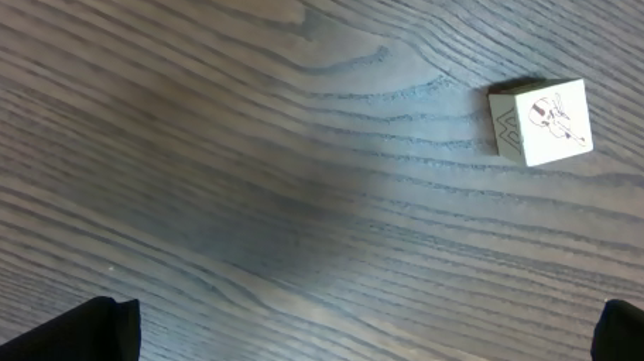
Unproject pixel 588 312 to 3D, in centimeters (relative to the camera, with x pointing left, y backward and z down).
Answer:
(-13.9, -23.3, 6.9)

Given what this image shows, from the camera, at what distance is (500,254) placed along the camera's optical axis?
225 mm

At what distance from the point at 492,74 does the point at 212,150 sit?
0.439 feet

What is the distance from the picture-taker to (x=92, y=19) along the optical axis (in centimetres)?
19.8

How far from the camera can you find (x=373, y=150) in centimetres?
21.3

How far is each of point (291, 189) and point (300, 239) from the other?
24 millimetres

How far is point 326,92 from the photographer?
20.7 cm

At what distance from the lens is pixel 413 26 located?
203 millimetres

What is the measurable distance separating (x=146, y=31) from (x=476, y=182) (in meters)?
0.165

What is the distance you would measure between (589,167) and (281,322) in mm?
170

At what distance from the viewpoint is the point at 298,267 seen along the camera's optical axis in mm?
222

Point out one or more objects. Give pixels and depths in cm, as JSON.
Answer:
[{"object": "cream cube", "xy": [543, 121], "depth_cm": 18.3}]

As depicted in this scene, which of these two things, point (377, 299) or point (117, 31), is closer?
point (117, 31)

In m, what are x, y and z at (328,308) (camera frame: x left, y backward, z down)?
(-0.004, -0.227, 0.062)

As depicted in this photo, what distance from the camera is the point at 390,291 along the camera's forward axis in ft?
0.743

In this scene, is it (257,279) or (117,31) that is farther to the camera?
(257,279)

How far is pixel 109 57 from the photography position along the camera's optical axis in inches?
7.93
